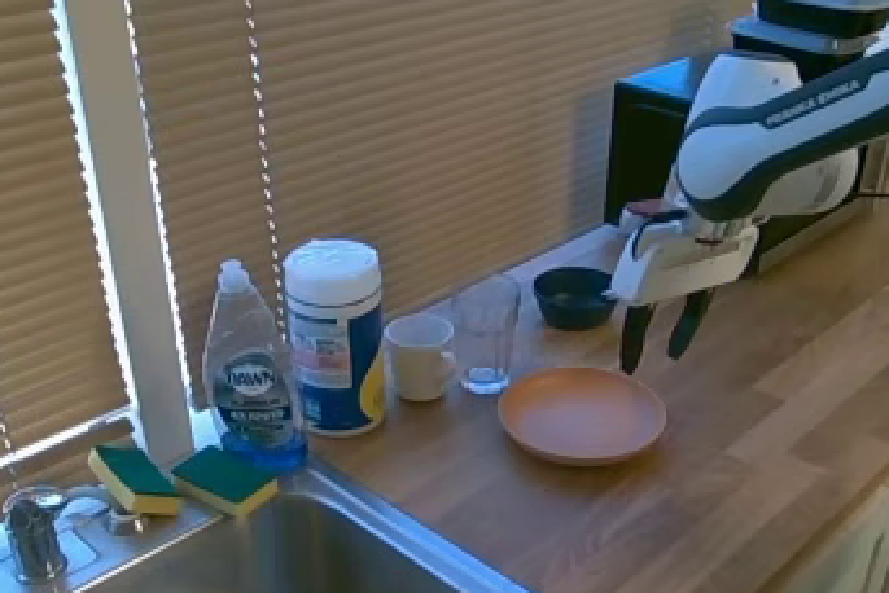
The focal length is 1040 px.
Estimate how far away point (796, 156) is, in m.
0.84
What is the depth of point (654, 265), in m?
1.04
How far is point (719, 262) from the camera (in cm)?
112.1
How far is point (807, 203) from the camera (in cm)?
94.6
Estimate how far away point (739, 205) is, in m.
0.90
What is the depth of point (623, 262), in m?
1.05
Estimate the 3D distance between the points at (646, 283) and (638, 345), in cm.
9.1
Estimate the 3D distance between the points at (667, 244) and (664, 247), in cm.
0.4
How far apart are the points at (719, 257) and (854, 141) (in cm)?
31.0
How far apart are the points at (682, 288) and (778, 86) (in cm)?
22.9
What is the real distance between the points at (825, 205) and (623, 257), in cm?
19.5
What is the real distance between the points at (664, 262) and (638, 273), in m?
0.04
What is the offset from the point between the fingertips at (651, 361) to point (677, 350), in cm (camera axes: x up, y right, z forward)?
1.2, 3.4, 1.9
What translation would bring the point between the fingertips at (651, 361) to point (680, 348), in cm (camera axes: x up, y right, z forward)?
1.5, 3.6, 1.5
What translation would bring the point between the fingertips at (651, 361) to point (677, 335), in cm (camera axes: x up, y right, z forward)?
3.0, 3.3, 1.4
